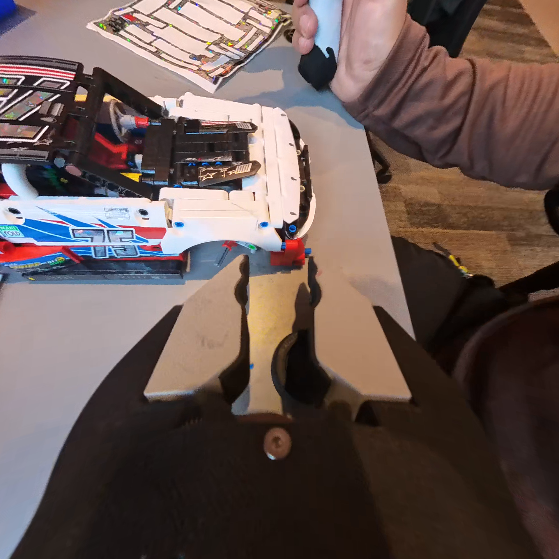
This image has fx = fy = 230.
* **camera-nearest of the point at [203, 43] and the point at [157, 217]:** The point at [157, 217]
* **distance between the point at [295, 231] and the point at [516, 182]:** 30.8 centimeters
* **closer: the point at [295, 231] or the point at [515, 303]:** The point at [295, 231]
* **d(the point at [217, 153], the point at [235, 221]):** 4.8 centimeters
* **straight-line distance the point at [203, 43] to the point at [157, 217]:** 27.1 centimeters
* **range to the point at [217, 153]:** 14.7 centimeters
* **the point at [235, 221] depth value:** 13.8 centimeters
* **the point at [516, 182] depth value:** 27.7 centimeters
